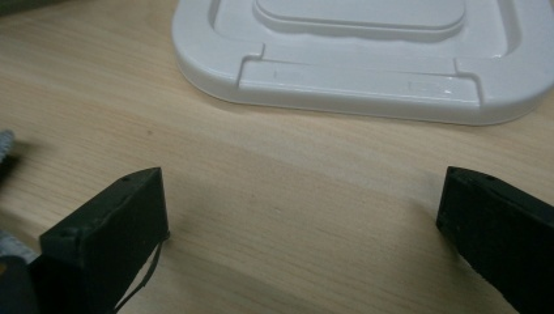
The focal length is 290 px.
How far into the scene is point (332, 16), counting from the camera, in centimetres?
12.7 centimetres from the camera.
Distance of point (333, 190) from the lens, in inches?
I'd say 4.1 inches.
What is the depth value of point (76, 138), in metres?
I'd estimate 0.118 metres.
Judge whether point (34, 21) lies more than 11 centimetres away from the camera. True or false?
True
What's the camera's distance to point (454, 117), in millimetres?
Depth: 111 millimetres.
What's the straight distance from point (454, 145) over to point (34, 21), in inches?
About 8.4 inches.
